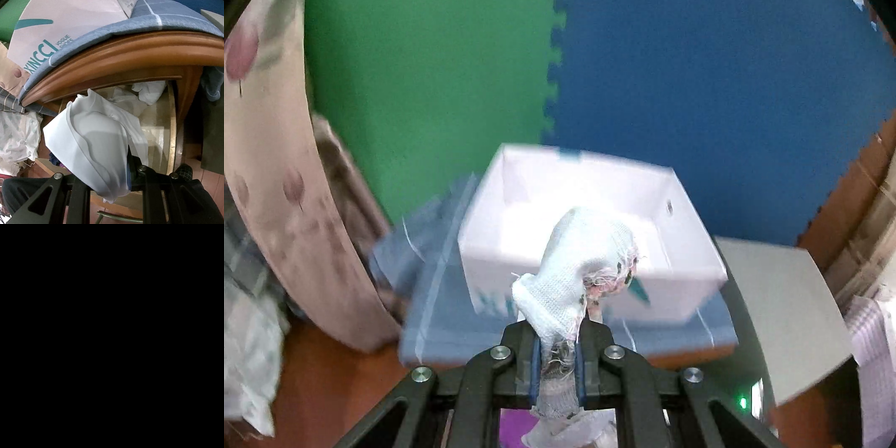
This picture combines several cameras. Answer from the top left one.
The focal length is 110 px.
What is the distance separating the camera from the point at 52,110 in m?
0.375

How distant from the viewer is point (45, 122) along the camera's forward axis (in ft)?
3.449

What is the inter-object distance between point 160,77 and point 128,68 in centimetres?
7.5

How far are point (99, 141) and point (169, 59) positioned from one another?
8.8cm

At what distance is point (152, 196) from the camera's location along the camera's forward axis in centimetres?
4.3

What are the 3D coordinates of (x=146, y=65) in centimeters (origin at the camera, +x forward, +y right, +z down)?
(8.4, 2.9, -4.1)

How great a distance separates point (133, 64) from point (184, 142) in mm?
486

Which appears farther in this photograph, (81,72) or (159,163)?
(159,163)

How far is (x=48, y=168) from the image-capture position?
203 mm

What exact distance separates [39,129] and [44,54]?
3.609 feet

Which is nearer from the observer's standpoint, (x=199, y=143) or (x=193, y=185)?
(x=193, y=185)

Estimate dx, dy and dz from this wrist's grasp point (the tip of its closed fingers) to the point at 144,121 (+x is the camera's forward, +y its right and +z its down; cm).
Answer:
(14.6, 8.0, -2.2)

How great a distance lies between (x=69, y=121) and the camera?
0.261ft

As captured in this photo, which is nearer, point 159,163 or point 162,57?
point 162,57

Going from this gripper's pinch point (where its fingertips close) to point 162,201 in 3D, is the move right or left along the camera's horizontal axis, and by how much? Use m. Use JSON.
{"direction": "right", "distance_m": 0.022}

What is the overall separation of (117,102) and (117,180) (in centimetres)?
21.5

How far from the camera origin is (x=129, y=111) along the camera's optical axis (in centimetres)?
25.9

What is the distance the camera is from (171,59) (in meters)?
0.069

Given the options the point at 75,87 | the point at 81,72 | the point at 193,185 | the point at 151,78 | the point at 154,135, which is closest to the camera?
the point at 193,185

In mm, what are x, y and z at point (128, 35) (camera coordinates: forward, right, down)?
(72, 13, -65)

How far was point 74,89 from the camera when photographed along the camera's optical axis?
0.707 feet

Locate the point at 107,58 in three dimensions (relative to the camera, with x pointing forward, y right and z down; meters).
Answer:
(0.090, -0.004, -0.050)

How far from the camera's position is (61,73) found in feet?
0.400

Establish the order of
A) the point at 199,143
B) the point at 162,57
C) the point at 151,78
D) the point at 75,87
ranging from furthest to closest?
the point at 199,143, the point at 75,87, the point at 151,78, the point at 162,57

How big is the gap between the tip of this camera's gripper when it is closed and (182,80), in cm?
13.9

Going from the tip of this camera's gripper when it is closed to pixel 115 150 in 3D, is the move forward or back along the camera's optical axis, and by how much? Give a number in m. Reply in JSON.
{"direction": "back", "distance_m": 0.042}

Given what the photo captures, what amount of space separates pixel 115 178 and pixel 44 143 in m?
1.159
